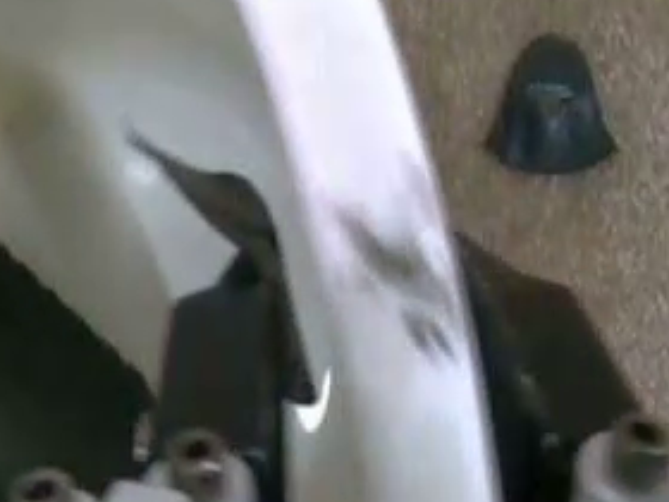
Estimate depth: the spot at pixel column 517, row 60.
about 0.319 m

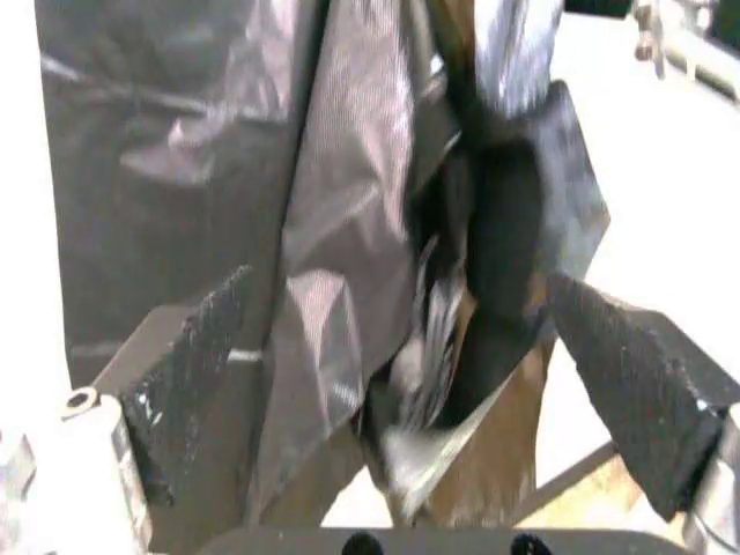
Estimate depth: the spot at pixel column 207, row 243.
about 0.225 m

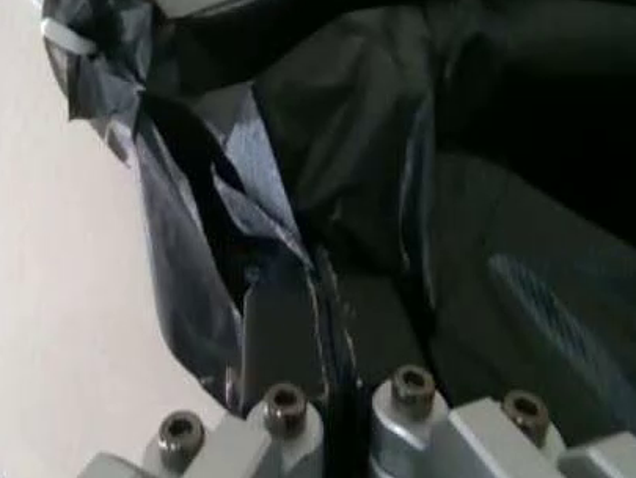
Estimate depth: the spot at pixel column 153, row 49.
about 0.184 m

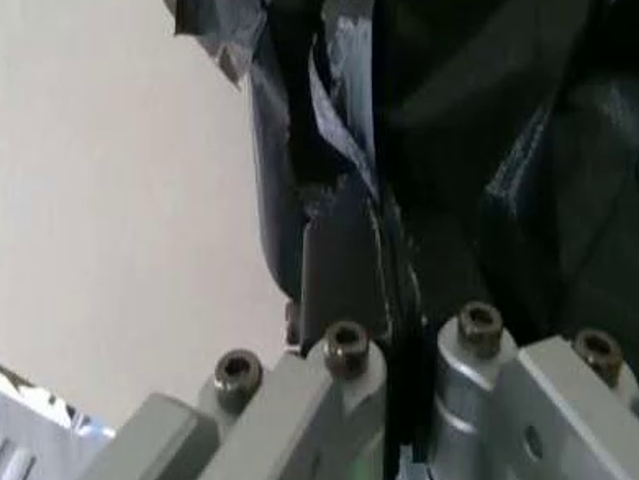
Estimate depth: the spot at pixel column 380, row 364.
about 0.093 m

